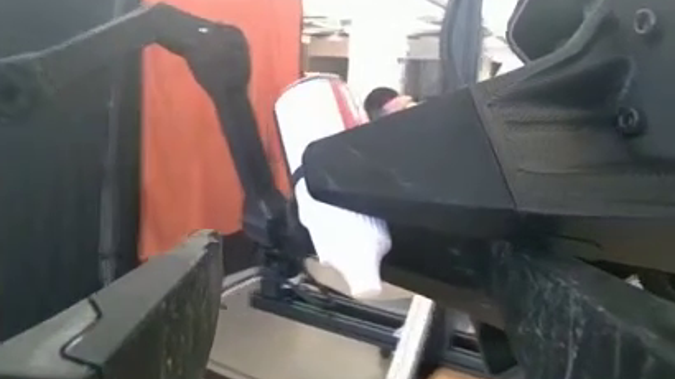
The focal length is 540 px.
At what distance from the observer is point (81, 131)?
261.8 cm

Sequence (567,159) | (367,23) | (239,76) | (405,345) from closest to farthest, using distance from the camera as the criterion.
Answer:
(567,159)
(405,345)
(239,76)
(367,23)

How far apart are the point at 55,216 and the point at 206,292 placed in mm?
2797

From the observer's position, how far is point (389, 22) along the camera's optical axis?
144.10 inches

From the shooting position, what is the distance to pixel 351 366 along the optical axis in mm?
675

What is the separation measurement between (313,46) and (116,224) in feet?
5.989

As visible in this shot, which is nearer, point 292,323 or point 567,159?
point 567,159

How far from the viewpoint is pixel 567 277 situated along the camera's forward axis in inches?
3.44

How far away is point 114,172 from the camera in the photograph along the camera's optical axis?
2832 mm

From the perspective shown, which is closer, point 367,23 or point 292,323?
point 292,323

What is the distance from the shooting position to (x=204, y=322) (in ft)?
0.303

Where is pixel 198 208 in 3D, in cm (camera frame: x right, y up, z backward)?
(-87.5, -11.6, -333.9)

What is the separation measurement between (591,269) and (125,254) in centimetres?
315.3

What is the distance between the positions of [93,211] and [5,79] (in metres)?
2.433

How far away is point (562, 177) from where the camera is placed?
0.316 ft

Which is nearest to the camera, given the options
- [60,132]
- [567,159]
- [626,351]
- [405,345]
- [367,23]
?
[626,351]

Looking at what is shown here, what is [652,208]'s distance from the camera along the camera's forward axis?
9.3cm

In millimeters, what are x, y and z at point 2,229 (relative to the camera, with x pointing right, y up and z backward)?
(-1490, -179, -2316)

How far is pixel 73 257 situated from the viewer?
2.661m

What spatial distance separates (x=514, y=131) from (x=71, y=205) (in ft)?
9.391

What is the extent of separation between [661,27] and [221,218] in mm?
3465

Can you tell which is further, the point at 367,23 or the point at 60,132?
the point at 367,23

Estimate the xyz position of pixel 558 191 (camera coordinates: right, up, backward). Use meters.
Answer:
(0.039, 0.000, -0.095)
